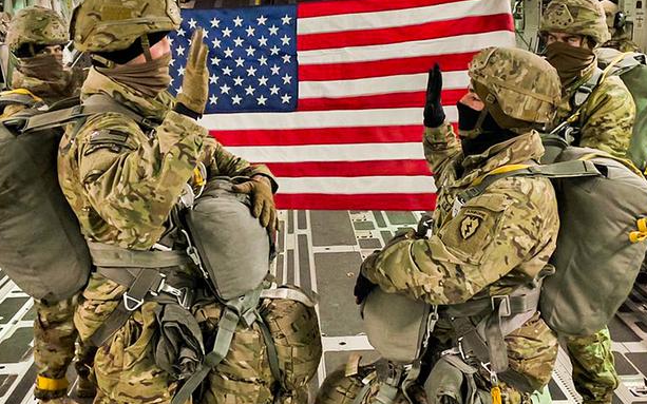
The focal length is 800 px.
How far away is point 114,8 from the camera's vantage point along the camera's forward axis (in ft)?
8.13

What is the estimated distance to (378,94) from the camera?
3778mm

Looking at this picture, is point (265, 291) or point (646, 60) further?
point (646, 60)

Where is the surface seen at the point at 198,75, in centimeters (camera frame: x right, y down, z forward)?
(-42, -42, 270)

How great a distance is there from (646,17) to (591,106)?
15.2ft

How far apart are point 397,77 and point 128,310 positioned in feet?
5.75

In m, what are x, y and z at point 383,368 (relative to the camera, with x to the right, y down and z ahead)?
(0.21, 0.57, 2.69)

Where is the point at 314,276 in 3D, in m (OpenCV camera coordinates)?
(-0.08, 0.60, 6.31)

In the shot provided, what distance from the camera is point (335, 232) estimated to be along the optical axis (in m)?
7.40

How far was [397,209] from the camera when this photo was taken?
383cm

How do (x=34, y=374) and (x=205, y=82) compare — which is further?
(x=34, y=374)

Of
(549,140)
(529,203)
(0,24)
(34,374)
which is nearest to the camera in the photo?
(529,203)

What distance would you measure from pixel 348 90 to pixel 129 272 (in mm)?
1611

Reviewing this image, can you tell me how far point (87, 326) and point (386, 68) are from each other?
1.83 metres

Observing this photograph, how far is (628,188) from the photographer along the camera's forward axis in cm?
256

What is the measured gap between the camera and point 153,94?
257 centimetres

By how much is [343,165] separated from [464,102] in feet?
4.38

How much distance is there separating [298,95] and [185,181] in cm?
164

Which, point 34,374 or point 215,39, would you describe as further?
point 34,374

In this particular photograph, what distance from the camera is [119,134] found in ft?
7.65

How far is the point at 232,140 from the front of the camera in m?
3.89

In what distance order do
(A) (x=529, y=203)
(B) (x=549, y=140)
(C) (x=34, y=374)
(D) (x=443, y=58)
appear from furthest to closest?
(C) (x=34, y=374) > (D) (x=443, y=58) > (B) (x=549, y=140) > (A) (x=529, y=203)

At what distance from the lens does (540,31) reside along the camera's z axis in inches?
151
